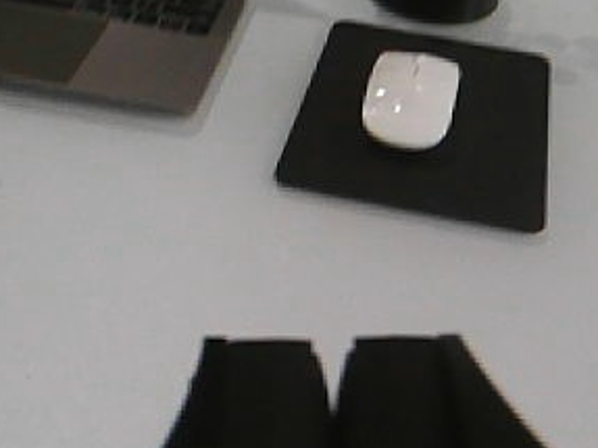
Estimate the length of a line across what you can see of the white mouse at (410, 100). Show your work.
Actual size ≈ 5.6 cm
Endpoints: (367, 91), (453, 110)
Size in the image = √((453 − 367)² + (110 − 91)²) = 88 px
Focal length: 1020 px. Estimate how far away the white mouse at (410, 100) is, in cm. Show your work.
Distance = focal length × actual size / size in the image = 1020 × 5.6 / 88 = 64.9 cm
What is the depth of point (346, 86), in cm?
70.7
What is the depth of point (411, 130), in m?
0.638
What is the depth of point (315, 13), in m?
0.787
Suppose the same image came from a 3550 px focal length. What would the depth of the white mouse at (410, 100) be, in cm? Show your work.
Distance = focal length × actual size / size in the image = 3550 × 5.6 / 88 = 225.9 cm
